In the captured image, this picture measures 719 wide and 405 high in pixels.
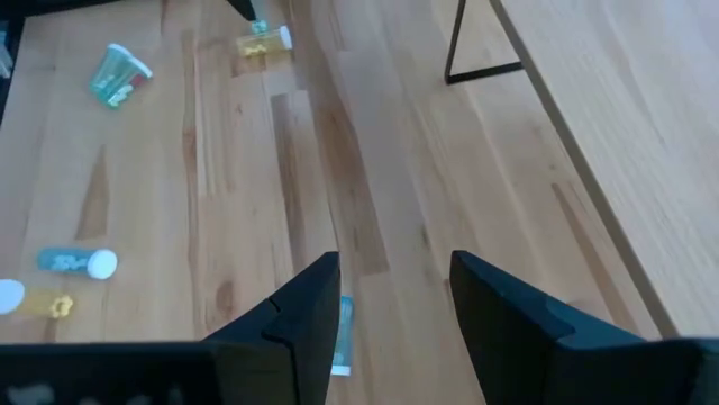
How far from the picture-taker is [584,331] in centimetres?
6.1

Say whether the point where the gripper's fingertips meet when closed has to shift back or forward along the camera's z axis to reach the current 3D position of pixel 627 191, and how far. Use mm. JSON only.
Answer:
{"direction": "forward", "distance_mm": 93}

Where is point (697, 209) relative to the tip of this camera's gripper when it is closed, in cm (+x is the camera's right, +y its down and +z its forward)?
(17.0, -1.5, 8.7)

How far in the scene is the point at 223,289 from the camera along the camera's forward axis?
0.337 metres

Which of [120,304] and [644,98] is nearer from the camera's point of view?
[644,98]

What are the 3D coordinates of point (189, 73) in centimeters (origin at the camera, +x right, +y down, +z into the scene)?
(-21.8, -15.9, 44.4)

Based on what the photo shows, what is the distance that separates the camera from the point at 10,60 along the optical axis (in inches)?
18.10

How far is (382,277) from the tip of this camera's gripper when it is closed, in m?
0.232

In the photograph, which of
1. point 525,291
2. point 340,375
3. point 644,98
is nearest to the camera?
point 525,291

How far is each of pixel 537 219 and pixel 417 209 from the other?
4.57 inches

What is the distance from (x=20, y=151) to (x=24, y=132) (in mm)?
27

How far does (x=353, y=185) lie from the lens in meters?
0.375

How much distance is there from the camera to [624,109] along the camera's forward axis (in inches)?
8.79

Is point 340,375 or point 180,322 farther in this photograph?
point 180,322

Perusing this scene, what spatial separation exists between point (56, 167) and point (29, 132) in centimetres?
6.7

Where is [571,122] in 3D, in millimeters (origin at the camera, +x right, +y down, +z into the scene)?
(126, -50, 222)

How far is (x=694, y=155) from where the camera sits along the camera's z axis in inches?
8.25

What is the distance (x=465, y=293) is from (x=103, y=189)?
42.4 centimetres

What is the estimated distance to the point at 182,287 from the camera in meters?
0.339

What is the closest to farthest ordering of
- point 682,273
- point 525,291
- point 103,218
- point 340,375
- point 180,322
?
point 525,291 → point 682,273 → point 340,375 → point 180,322 → point 103,218

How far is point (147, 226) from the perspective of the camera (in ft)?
1.198

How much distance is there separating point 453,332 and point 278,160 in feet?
0.800

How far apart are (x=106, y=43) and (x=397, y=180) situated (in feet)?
1.398

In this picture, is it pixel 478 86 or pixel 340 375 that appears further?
pixel 478 86

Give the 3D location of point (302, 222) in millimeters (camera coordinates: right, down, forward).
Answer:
(-63, 19, 361)

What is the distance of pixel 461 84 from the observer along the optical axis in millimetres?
420

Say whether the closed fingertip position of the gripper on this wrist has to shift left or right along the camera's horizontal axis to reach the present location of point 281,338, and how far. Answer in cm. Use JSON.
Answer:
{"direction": "left", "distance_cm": 2.4}
